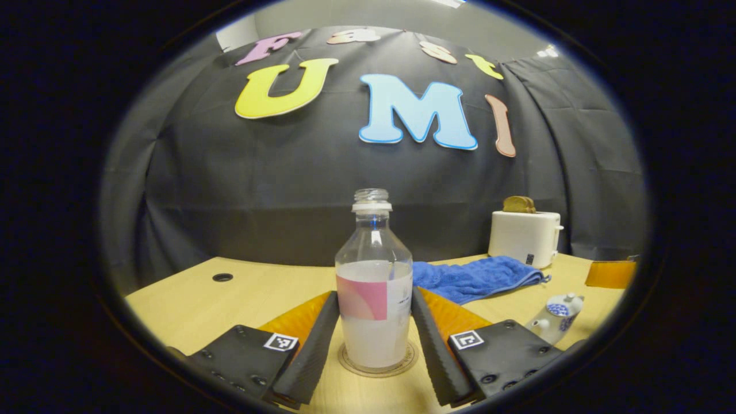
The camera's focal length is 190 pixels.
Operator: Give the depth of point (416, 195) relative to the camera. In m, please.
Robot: 0.489 m
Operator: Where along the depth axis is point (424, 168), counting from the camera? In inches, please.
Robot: 19.2 in
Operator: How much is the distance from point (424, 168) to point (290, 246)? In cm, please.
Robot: 44.5 cm
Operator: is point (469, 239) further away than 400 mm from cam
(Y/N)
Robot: Y
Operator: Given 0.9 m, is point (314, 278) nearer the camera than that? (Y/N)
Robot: Y
